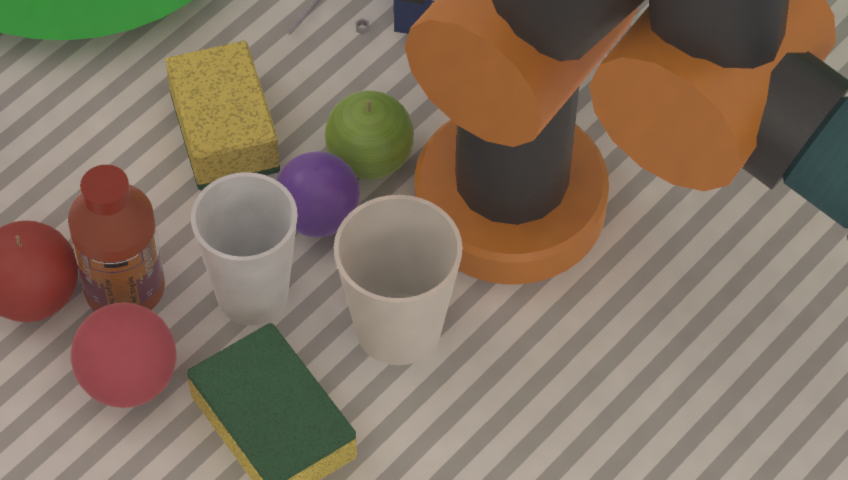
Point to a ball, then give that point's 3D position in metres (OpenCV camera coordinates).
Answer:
[320,191], at (-0.068, -0.032, 1.474)

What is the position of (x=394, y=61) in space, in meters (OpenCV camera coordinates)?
(-0.021, -0.127, 1.601)

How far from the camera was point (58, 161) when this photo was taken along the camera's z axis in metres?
1.551

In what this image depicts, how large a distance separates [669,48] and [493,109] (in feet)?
0.507

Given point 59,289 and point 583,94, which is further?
point 583,94

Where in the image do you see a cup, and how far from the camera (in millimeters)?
[398,266], 1469 millimeters

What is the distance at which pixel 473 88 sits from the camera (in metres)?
1.349

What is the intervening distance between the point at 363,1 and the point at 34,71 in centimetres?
24.1

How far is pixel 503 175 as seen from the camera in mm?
1438

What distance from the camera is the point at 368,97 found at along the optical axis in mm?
1515

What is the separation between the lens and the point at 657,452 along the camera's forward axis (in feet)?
4.690

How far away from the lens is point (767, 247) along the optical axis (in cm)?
151.6

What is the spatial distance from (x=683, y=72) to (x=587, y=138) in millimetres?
303

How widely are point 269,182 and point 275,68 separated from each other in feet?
0.618

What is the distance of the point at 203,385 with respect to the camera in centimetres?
141.7

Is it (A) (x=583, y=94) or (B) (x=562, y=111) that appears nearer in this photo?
(B) (x=562, y=111)

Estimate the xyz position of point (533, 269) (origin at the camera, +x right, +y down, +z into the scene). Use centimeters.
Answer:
(7.2, 1.9, 148.1)

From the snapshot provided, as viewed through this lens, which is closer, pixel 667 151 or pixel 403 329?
pixel 667 151

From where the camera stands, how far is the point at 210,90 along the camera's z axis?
153.6 centimetres
